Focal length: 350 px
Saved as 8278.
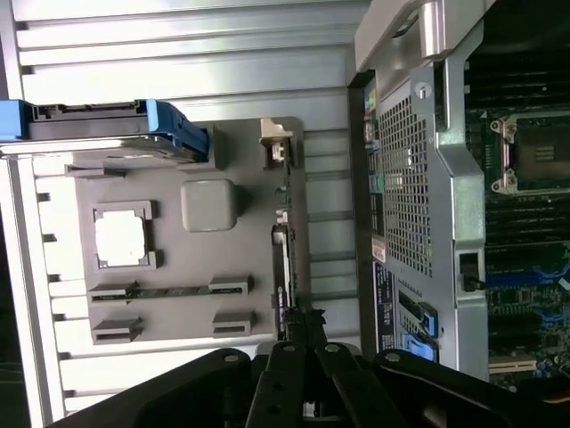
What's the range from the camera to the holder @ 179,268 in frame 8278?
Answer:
13.3 inches.
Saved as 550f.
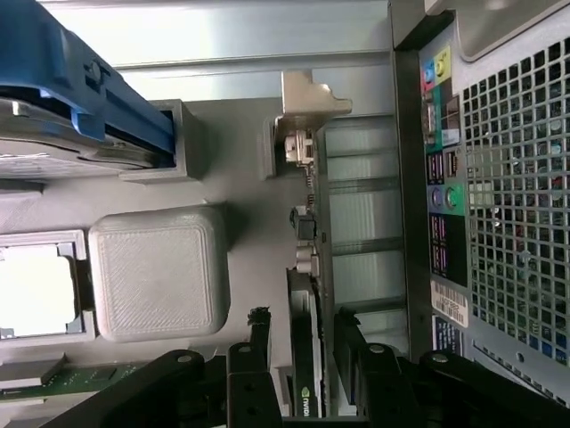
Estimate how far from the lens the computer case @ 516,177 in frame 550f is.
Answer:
5.4 inches.
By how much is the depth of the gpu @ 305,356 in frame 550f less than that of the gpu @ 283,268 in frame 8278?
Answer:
4.6 inches.
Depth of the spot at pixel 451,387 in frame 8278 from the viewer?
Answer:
3.5 inches.
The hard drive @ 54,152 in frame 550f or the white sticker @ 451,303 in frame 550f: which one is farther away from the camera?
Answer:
The white sticker.
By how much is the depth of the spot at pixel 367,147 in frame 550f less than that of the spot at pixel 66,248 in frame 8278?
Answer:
4.7 inches.
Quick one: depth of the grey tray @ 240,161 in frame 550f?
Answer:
8.4 inches.
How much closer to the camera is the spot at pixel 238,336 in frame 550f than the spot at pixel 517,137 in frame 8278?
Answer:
3.9 inches.
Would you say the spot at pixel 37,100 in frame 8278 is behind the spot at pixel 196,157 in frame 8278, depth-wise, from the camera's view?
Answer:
Yes.
